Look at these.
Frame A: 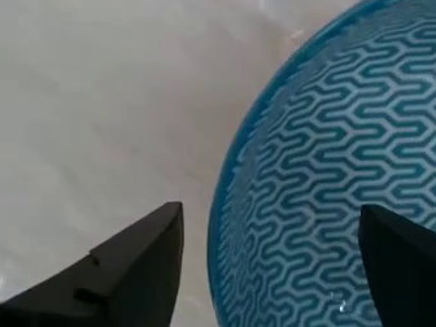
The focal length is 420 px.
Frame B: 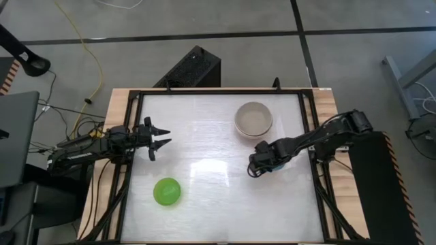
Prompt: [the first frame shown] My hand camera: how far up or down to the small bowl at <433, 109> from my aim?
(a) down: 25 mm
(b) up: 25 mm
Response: b

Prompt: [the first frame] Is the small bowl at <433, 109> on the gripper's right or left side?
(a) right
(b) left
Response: a

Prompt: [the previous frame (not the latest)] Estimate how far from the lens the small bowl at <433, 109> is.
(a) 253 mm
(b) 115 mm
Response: b

